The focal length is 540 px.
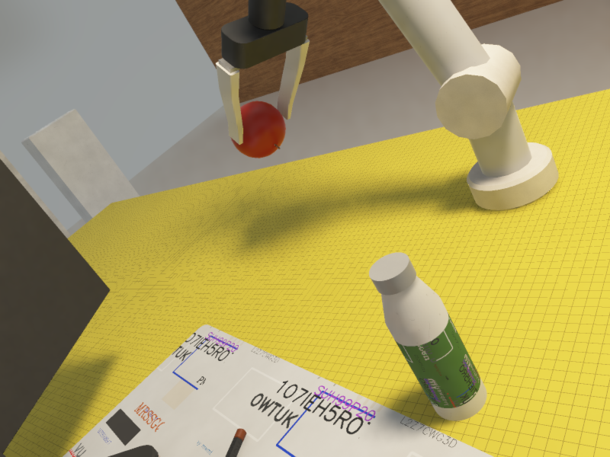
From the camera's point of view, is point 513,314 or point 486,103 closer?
point 513,314

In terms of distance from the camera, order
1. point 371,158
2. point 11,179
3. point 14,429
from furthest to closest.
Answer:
point 371,158
point 11,179
point 14,429

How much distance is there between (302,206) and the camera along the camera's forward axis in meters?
0.91

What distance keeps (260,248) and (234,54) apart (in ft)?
1.09

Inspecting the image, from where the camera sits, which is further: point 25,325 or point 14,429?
point 25,325

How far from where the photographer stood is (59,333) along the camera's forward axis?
59.5 cm

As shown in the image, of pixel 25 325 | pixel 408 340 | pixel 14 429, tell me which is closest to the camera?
pixel 408 340

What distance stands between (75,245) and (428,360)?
129.6cm

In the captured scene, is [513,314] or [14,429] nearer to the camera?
[513,314]

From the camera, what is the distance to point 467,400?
40.1 centimetres

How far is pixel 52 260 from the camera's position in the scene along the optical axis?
628mm

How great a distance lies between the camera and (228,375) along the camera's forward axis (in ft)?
1.99

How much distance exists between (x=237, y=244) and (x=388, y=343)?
17.47 inches

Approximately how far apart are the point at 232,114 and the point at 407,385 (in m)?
0.40

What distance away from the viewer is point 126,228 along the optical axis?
1347 mm

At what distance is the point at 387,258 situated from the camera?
380mm

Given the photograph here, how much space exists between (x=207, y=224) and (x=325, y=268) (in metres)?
0.44

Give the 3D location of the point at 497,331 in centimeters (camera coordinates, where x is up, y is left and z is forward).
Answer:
(-8.9, -16.7, 46.5)

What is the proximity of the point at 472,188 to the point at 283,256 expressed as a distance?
0.29m

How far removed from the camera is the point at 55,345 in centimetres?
58.3

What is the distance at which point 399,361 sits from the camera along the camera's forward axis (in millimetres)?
494

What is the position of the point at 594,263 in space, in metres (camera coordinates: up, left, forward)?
(-0.031, -0.255, 0.474)

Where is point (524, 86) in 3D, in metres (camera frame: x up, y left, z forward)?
(0.637, -0.986, 2.406)
